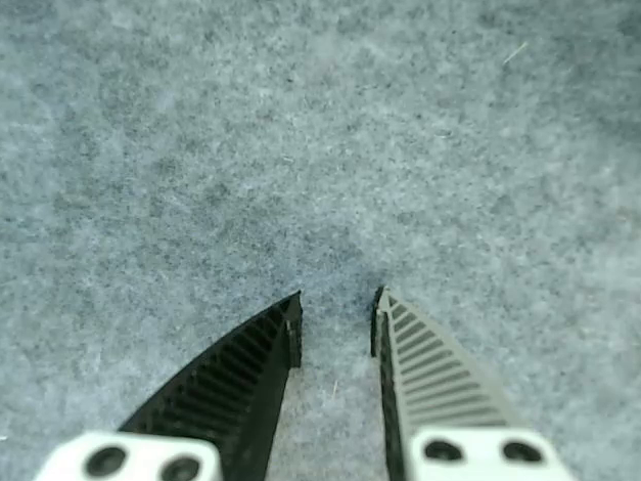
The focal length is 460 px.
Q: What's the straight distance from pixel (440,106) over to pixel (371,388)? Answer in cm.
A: About 7.6 cm.
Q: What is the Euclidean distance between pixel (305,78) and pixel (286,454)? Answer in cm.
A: About 10.2 cm.
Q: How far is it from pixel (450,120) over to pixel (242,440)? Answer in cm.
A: About 8.8 cm.
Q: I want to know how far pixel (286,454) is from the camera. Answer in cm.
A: About 13.0 cm.
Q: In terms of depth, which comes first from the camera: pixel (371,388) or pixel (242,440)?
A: Pixel (242,440).
